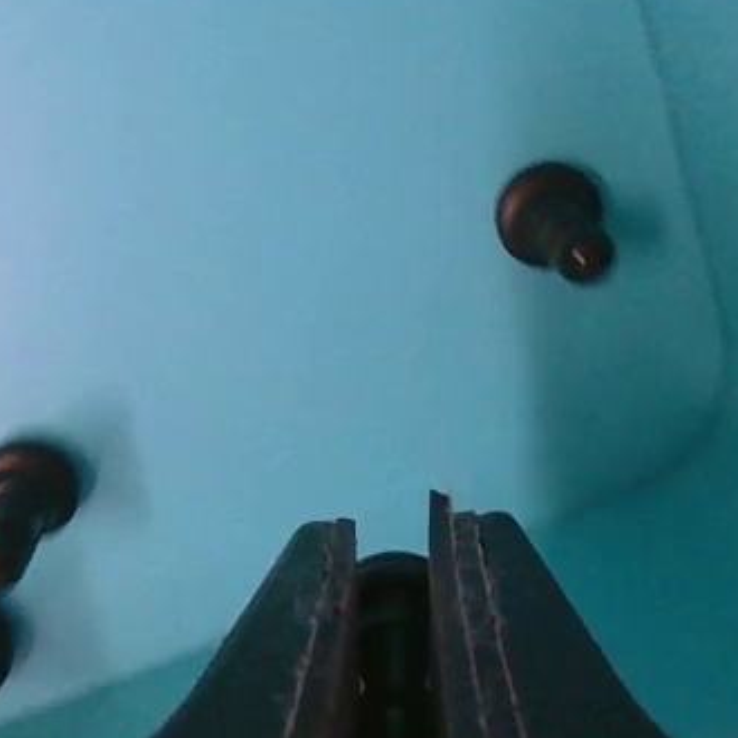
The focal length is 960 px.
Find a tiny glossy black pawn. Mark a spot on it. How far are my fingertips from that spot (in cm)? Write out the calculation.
Where the fingertips would meet: at (410, 571), depth ≈ 9.5 cm
Tiny glossy black pawn: at (555, 238), depth ≈ 13.6 cm
Ahead = object depth − fingertip depth = 13.6 − 9.5 = 4.1 cm
Right of the fingertips ≈ 2.1 cm
Down from the fingertips ≈ -3.3 cm
Distance = √(ahead² + right² + down²) = √(4.1² + 2.1² + (-3.3)²) = 5.7 cm
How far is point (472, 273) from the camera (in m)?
0.146
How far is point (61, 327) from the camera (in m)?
0.140
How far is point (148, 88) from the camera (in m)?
0.131
